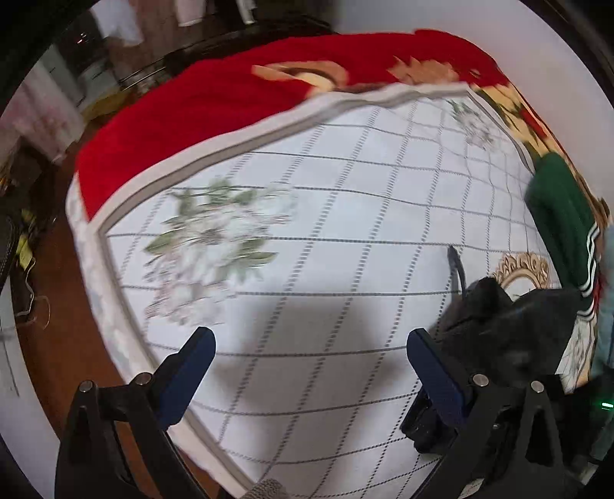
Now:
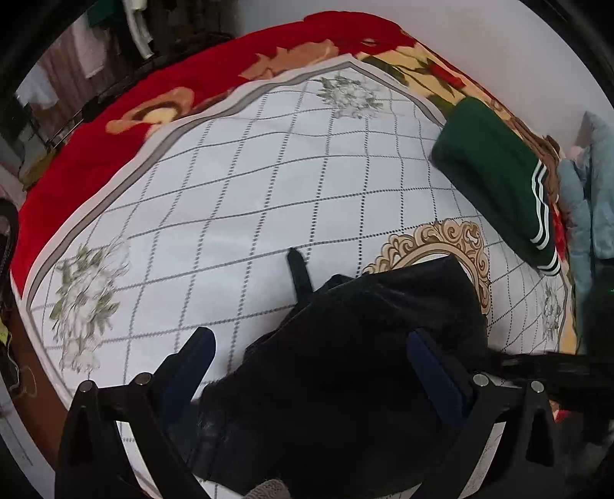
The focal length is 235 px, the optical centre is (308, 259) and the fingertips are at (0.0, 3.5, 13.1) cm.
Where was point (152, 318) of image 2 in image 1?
[318, 278]
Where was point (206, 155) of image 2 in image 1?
[376, 137]
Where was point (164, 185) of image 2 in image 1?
[332, 149]
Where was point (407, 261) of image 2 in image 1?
[511, 277]
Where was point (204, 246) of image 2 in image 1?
[383, 221]
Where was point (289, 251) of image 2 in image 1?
[448, 247]
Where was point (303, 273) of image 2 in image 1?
[457, 268]
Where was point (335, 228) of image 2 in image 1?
[473, 237]
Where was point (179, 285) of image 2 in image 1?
[351, 250]
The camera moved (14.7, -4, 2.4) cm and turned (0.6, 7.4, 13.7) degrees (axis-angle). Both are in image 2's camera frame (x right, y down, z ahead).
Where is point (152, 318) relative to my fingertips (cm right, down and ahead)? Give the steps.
Match in image 1: (318, 278)
Lens distortion: too large to triangulate
Depth ≈ 19.7 cm
Right of the camera ≈ -16.1 cm
Down from the camera ≈ 6.1 cm
From the fingertips = (right, down, depth) - fingertips = (-16.1, 6.1, 19.7) - (0.0, 3.5, 13.1) = (-16.1, 2.6, 6.6) cm
Between the fingers? no
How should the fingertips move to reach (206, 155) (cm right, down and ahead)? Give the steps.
Match in image 1: (376, 137)
Lens distortion: too large to triangulate
Depth ≈ 26.5 cm
Right of the camera ≈ -13.4 cm
Down from the camera ≈ -13.7 cm
From the fingertips = (right, down, depth) - fingertips = (-13.4, -13.7, 26.5) - (0.0, 3.5, 13.1) = (-13.4, -17.2, 13.4) cm
Between the fingers? no
